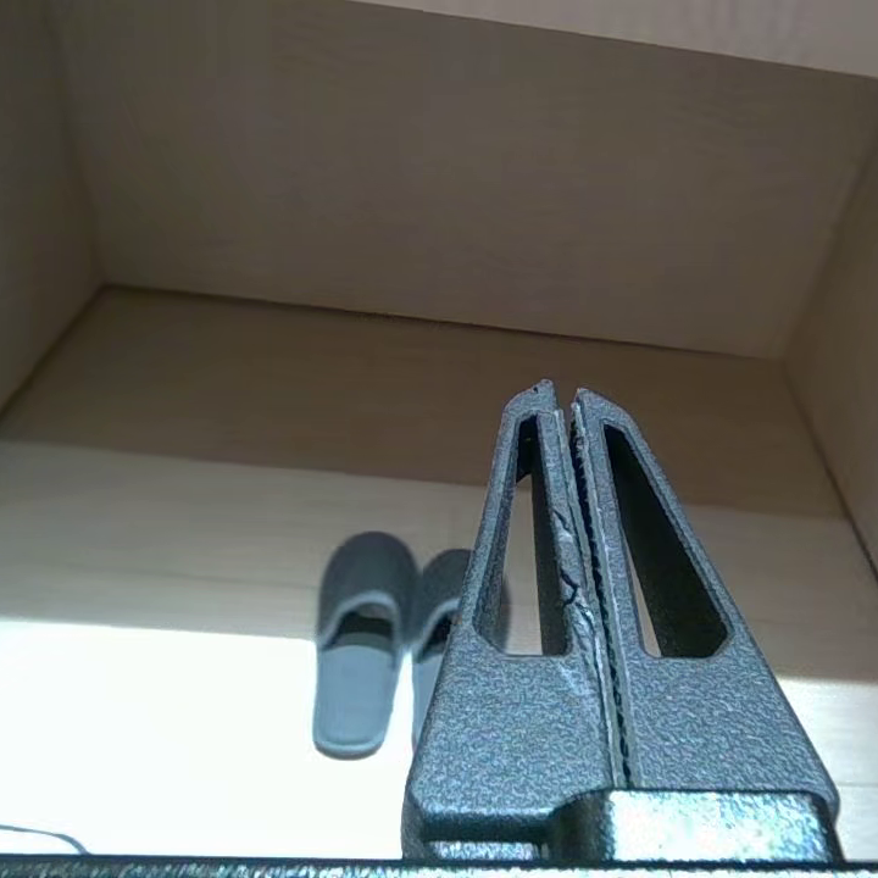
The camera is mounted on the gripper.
What is the longest dimension of the slipper at (368, 581)?
1. 25 cm
2. 12 cm
3. 5 cm
=> 1.
Camera-to-slipper at (368, 581) range?
1. 43 cm
2. 161 cm
3. 83 cm
4. 310 cm
=> 3.
Before I pick it up, is the slipper at (368, 581) wider than 5 cm?
1. Yes
2. No
=> 1.
